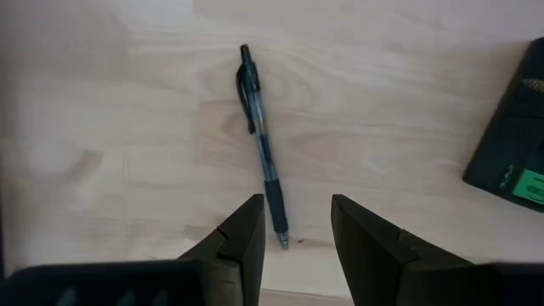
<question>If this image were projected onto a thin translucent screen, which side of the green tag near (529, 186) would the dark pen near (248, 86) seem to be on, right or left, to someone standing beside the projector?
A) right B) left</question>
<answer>B) left</answer>
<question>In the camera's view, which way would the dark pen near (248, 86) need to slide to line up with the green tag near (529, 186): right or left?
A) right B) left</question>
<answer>A) right</answer>
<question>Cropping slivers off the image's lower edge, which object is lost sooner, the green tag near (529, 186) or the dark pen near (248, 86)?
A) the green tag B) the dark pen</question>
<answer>A) the green tag</answer>
